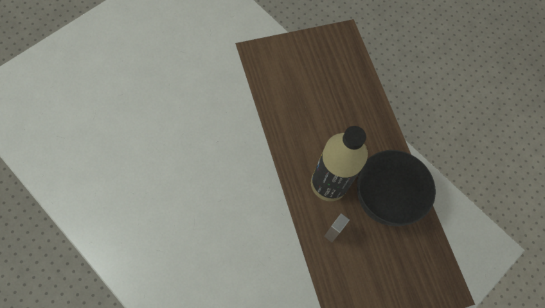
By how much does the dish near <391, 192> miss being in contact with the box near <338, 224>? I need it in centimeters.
3.9
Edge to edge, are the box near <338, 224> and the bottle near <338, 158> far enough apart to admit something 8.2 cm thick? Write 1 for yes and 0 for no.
0
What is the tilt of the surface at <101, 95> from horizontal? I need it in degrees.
0
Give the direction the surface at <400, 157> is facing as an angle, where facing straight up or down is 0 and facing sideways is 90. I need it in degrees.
78
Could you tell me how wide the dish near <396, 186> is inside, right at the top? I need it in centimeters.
12.2
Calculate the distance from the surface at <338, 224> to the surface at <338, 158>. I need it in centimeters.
11.3
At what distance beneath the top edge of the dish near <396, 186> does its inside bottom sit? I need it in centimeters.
4.4
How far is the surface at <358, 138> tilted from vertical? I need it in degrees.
90
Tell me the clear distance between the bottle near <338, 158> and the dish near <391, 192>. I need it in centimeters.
0.5
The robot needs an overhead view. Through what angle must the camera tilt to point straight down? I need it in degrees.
23
